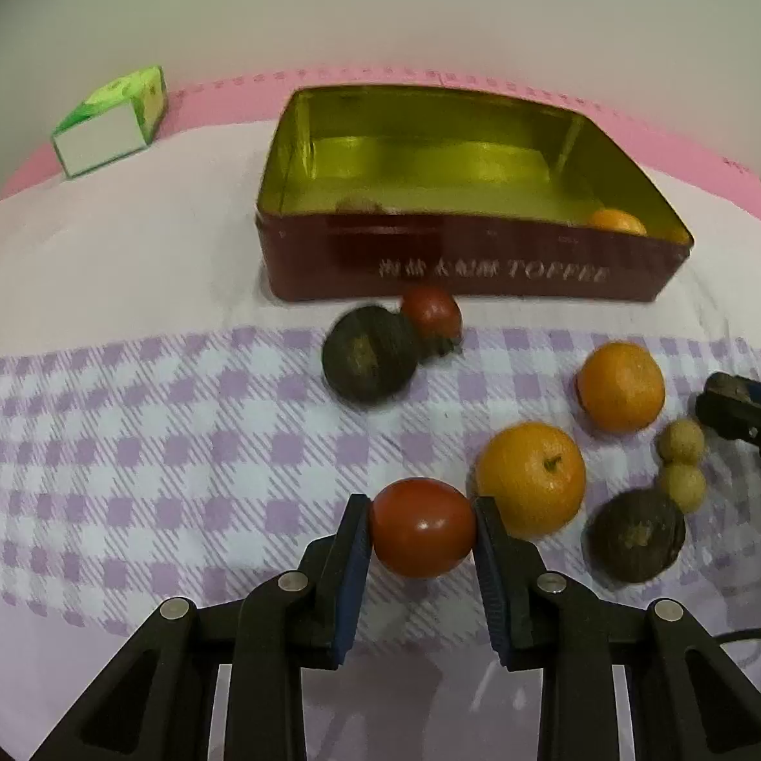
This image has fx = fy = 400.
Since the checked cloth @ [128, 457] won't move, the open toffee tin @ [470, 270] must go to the left in the image to meet it.
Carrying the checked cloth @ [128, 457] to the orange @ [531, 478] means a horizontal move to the right in the frame.
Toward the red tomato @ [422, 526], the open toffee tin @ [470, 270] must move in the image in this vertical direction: down.
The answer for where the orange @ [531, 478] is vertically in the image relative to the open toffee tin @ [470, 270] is down.
